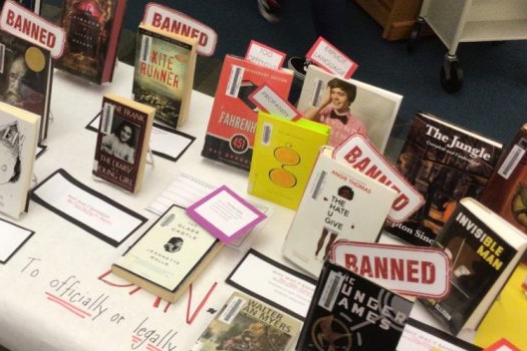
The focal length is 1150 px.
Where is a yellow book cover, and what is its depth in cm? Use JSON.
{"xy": [284, 158], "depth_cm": 214.1}
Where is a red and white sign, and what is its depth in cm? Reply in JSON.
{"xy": [397, 266], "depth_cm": 181.7}
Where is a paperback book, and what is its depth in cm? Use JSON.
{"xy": [242, 346], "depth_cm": 189.0}
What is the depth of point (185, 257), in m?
2.029
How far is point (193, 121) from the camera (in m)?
2.412
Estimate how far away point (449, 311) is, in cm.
194.8
